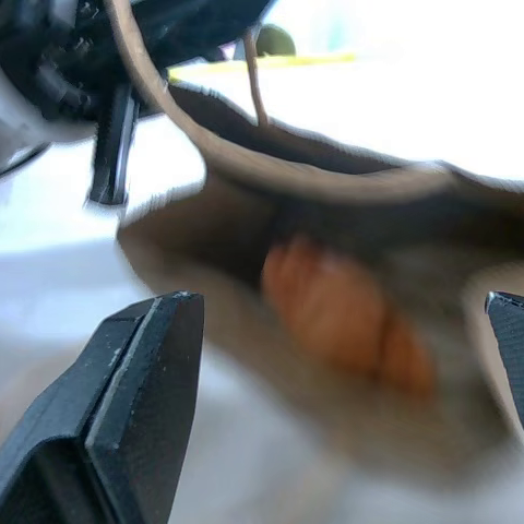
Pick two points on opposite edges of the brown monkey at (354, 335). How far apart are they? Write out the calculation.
Actual size: about 8.7 cm
Opposite edges: (282, 245), (401, 392)
Size in the image = sqrt((401 - 282)^2 + (392 - 245)^2) = 189 px
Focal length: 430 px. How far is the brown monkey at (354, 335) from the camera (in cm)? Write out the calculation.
Depth = focal length * actual size / size in the image = 430 * 8.7 / 189 = 19.8 cm
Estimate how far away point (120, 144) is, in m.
0.164
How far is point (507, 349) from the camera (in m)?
0.093
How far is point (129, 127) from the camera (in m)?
0.164
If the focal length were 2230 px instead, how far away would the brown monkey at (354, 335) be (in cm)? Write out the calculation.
Depth = focal length * actual size / size in the image = 2230 * 8.7 / 189 = 102.7 cm
